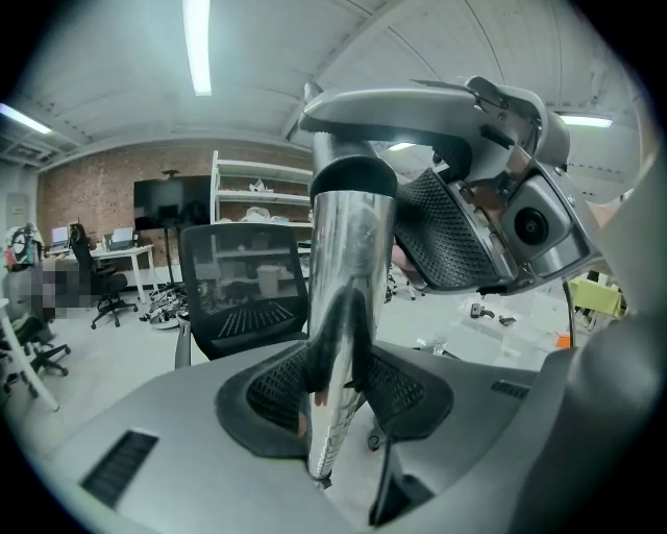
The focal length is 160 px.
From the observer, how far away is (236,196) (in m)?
2.139

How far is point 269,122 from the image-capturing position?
2261mm

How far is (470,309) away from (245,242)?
5.875 feet

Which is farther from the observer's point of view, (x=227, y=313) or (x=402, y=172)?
(x=402, y=172)

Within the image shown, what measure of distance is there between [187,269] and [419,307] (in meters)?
2.572

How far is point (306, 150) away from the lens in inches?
114.44

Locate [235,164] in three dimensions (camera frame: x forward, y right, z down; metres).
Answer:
(1.849, -1.405, -1.460)

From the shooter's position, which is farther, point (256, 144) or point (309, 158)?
point (309, 158)

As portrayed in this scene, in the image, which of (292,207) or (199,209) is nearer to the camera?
(199,209)

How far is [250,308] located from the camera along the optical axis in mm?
610

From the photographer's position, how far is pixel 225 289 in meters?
0.551

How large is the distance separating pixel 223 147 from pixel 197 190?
42.77 inches

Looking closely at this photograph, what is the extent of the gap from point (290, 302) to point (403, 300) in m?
2.157

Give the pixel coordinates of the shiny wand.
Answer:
(349, 260)

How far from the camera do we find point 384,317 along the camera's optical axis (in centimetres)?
186.3

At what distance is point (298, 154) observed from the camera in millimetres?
2918

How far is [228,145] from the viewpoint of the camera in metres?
2.189

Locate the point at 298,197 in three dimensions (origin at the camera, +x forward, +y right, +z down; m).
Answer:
(2.454, -0.554, -1.110)
